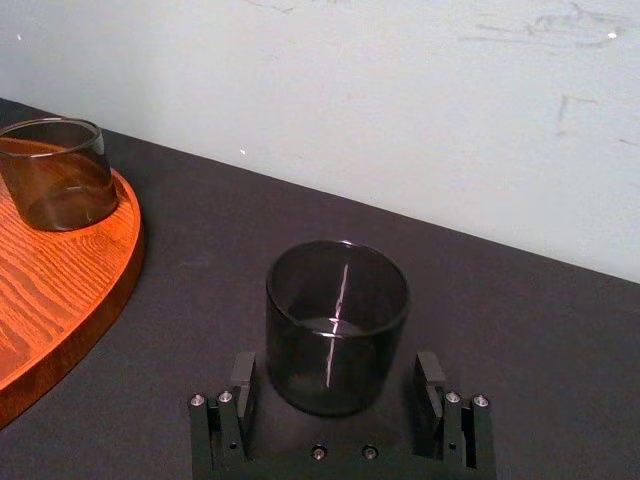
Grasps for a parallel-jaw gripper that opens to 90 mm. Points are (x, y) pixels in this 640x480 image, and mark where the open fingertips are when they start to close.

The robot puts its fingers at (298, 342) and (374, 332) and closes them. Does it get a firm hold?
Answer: No

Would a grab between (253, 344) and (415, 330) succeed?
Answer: Yes

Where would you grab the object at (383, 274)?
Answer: [[248, 309], [420, 337]]

